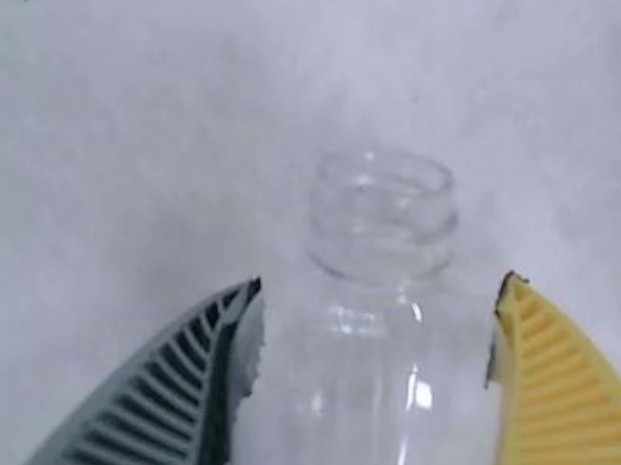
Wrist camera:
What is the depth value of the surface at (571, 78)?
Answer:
Around 0.162 m.
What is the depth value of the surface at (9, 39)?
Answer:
Around 0.170 m.
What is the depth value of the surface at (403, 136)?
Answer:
Around 0.166 m.
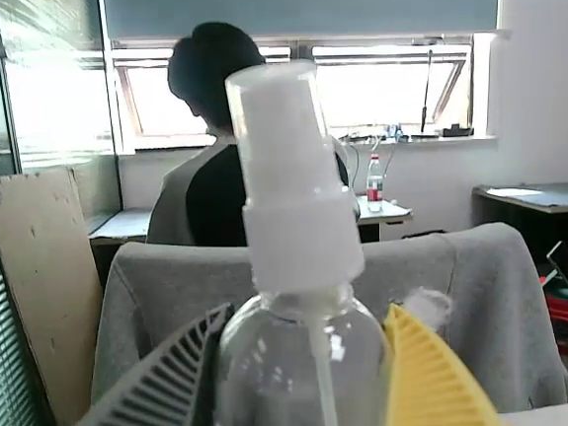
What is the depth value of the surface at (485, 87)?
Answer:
Around 2.049 m.
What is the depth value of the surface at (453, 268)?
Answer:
Around 0.484 m.
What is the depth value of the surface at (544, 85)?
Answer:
Around 2.074 m.
